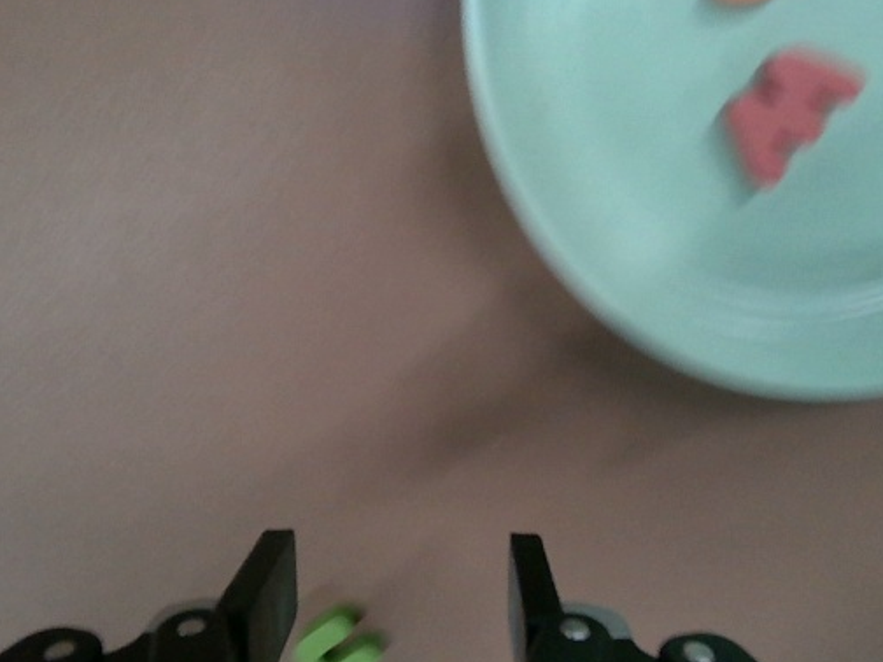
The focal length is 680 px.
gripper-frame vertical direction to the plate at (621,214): Up.
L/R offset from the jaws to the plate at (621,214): Right 2 in.
